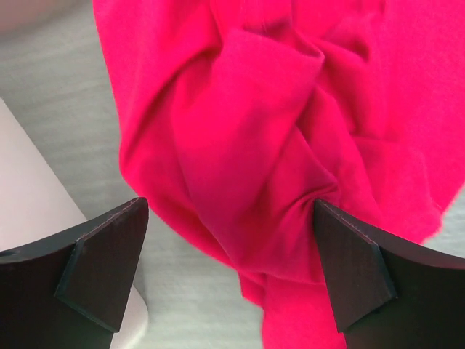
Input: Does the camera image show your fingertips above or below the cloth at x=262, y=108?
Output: Below.
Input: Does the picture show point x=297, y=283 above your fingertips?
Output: No.
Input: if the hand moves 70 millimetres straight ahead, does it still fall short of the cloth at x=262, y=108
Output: No.
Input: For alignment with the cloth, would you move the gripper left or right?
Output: Right.
